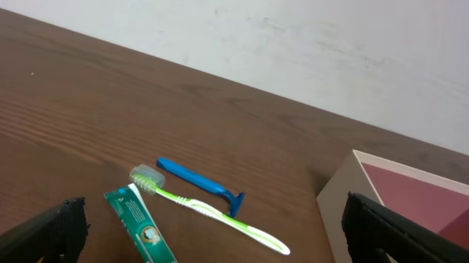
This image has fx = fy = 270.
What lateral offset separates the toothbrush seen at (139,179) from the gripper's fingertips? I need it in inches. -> left by 3.0
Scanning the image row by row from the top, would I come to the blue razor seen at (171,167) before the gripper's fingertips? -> Yes.
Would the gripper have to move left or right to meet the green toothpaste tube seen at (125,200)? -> left
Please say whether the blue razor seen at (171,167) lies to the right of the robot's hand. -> No.
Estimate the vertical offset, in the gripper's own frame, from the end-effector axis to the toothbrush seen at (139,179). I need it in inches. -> down by 4.8
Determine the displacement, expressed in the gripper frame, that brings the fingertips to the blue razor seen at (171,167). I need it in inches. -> left by 1.8, down by 5.1 and forward by 7.7
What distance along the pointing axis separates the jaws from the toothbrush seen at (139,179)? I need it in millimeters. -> 163
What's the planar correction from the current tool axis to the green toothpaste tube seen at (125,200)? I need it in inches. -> left by 3.3 and down by 4.9
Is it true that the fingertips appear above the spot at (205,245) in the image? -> Yes.
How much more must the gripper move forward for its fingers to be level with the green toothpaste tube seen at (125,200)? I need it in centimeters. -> 13.3
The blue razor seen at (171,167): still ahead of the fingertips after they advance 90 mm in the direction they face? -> Yes.
